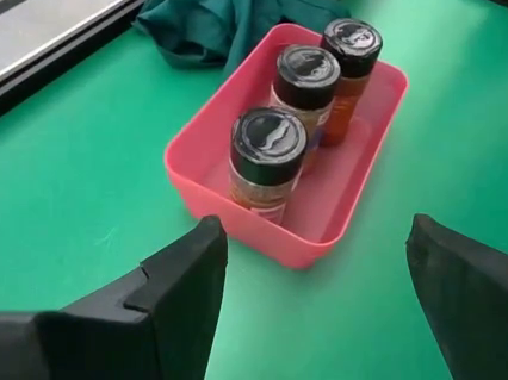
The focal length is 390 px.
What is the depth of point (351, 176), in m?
0.34
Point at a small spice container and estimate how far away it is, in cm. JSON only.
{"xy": [270, 136], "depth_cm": 21.9}
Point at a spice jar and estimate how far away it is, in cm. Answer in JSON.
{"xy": [307, 78], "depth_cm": 25.0}
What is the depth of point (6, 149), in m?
0.31
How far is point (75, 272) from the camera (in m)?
0.27
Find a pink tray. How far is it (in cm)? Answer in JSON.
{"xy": [298, 241], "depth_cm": 23.3}
